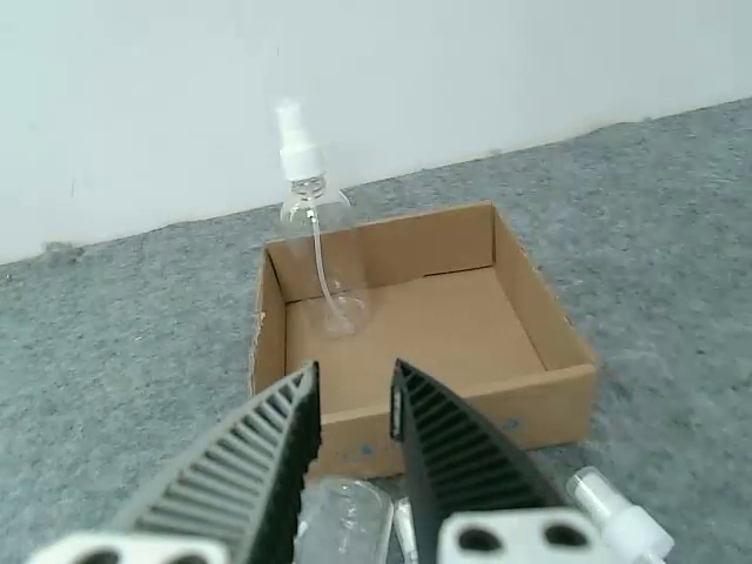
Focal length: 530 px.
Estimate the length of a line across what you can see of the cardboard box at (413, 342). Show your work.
Real size ≈ 16.6 cm
Edges: (253, 372), (564, 314)
Size in the image = √((564 - 253)² + (372 - 314)²) = 316 px
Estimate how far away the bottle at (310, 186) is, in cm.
33.8
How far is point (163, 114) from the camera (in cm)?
46.5
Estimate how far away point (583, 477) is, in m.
0.249
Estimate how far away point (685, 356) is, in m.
0.312
